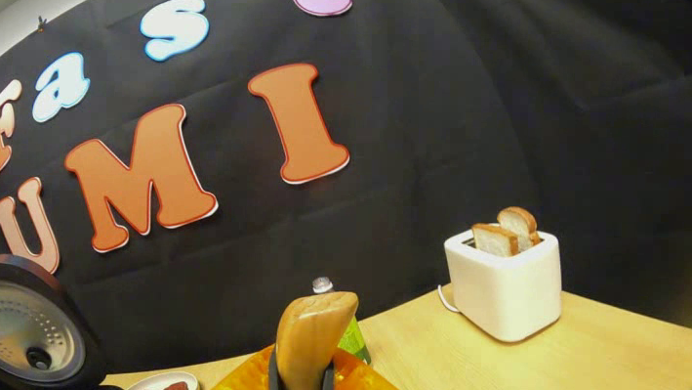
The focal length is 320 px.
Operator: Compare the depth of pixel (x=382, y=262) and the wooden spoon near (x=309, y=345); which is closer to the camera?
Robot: the wooden spoon near (x=309, y=345)
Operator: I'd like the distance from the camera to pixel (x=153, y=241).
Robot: 620 mm
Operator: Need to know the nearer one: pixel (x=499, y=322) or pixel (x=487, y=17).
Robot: pixel (x=499, y=322)
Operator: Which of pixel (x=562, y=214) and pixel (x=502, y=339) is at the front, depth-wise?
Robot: pixel (x=502, y=339)
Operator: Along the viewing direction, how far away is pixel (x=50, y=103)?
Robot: 547 mm
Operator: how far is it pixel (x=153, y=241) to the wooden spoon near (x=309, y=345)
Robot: 683 mm
